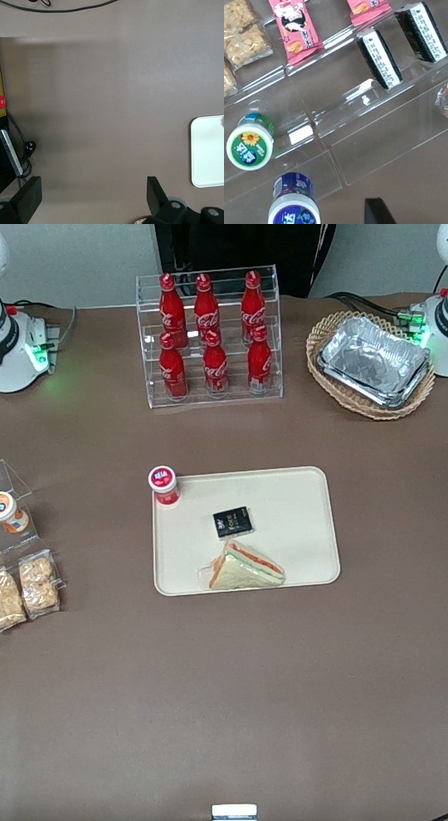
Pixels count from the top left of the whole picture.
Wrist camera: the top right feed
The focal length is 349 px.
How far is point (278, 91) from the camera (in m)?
0.574
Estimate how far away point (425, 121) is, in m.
0.578
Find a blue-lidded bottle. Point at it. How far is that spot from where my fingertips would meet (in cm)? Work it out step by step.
Where the fingertips would meet: at (265, 202), depth ≈ 15.5 cm
Blue-lidded bottle: at (294, 220), depth ≈ 35.8 cm
Ahead = object depth - fingertip depth = 35.8 - 15.5 = 20.3 cm
Right of the fingertips ≈ 1.6 cm
Down from the fingertips ≈ 8.9 cm
Distance = sqrt(ahead^2 + right^2 + down^2) = sqrt(20.3^2 + 1.6^2 + 8.9^2) = 22.2 cm
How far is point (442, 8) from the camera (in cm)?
54.5
